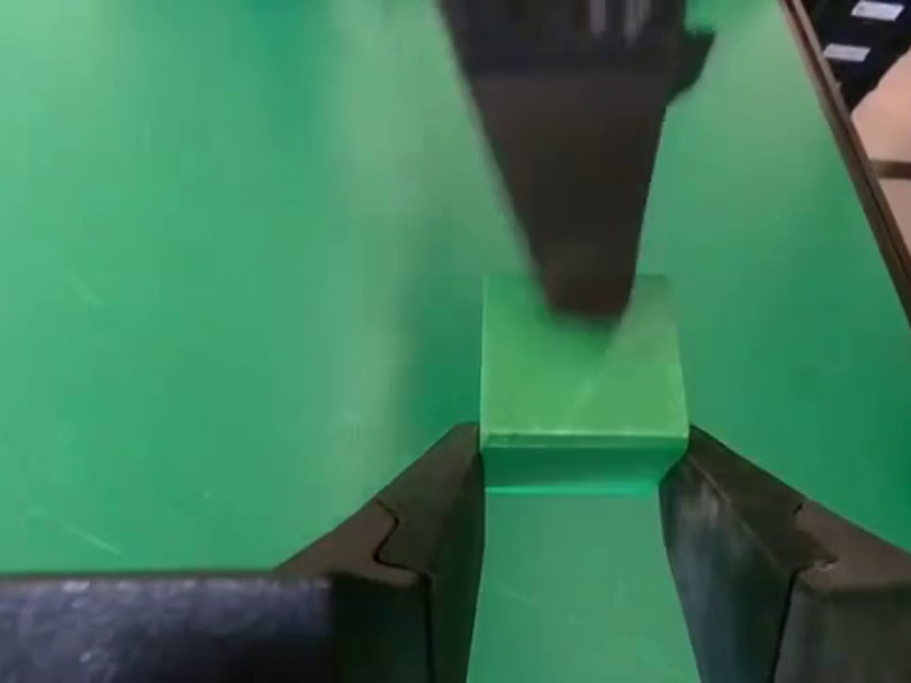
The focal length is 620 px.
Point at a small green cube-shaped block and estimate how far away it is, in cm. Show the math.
Pixel: (585, 382)
Edges: (480, 386), (683, 383)
Apparent size = sqrt((683 - 480)^2 + (386 - 383)^2) = 203 px
Physical size: about 3.0 cm
Depth = focal length * physical size / apparent size = 620 * 3.0 / 203 = 9.2 cm
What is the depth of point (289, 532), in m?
0.211
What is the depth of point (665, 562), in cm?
23.0
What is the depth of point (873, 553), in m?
0.063
